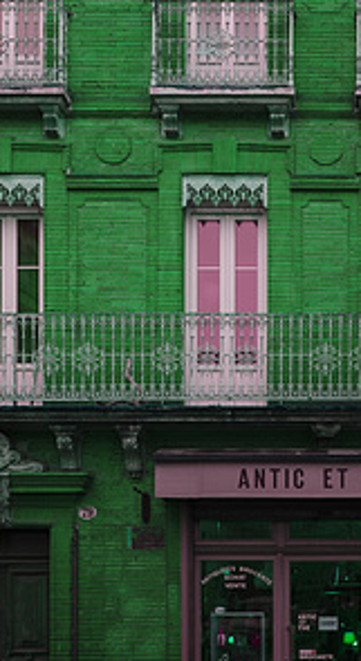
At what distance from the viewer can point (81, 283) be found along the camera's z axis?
51.4 ft

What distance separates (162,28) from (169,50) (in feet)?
0.94

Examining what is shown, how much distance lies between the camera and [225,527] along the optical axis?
15686 millimetres

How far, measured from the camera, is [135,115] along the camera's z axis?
613 inches

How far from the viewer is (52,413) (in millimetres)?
15169

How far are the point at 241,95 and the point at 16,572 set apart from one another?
5.84 metres

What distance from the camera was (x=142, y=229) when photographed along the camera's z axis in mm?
15652

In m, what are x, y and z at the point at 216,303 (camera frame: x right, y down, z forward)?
(0.40, -0.30, 15.66)

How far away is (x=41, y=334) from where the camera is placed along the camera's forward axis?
15.4 meters

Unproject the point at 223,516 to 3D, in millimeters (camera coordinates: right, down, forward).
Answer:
(470, 2034, 15657)

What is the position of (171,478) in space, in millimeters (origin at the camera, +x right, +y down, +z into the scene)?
(-95, 1570, 15169)

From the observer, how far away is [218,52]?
1536cm

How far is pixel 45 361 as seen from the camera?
606 inches

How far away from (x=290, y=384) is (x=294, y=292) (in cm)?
107

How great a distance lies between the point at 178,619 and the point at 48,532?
1.71m

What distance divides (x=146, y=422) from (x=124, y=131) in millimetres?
3251

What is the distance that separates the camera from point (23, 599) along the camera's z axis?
625 inches

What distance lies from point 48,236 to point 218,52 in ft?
9.20
